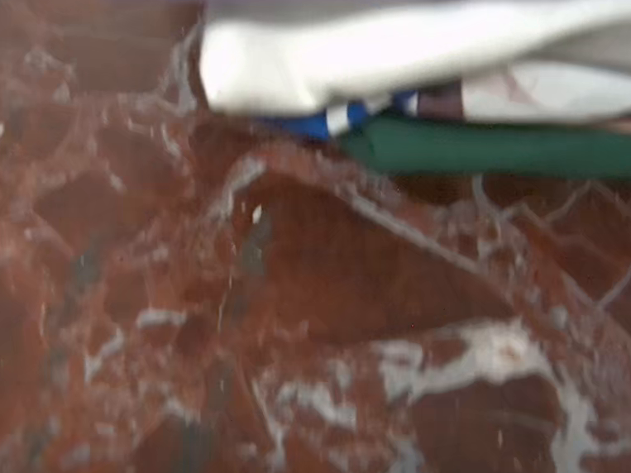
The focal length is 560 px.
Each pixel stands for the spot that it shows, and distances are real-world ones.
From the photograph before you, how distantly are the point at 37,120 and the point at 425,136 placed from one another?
142 mm

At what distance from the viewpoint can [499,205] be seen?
8.26 inches

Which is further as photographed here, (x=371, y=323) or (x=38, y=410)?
(x=371, y=323)

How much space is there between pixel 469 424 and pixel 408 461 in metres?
0.021

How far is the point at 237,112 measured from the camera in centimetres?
15.4

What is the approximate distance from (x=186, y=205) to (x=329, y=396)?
0.255 feet

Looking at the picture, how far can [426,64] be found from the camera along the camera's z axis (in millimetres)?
149

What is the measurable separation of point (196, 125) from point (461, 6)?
0.109m

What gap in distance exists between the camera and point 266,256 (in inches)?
7.14

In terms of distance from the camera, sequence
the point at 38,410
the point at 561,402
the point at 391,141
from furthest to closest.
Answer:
1. the point at 391,141
2. the point at 561,402
3. the point at 38,410

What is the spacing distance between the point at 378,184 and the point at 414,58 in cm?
6.4

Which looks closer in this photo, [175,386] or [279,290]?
[175,386]

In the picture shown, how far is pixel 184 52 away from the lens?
0.778 ft

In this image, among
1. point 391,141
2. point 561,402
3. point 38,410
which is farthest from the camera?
point 391,141

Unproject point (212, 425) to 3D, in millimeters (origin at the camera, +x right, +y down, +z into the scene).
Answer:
(-28, 47, 147)

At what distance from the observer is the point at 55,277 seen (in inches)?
6.49

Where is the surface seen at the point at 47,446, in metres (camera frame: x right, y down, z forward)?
(-0.069, 0.051, 0.136)

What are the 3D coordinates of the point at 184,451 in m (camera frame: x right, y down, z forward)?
(-0.035, 0.052, 0.141)

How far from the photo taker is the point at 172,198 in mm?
190

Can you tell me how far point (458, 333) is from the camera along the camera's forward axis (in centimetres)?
17.6

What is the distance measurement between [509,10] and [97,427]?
14.3 centimetres

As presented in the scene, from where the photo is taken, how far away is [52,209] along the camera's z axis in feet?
0.589

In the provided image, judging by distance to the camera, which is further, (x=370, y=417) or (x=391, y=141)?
(x=391, y=141)
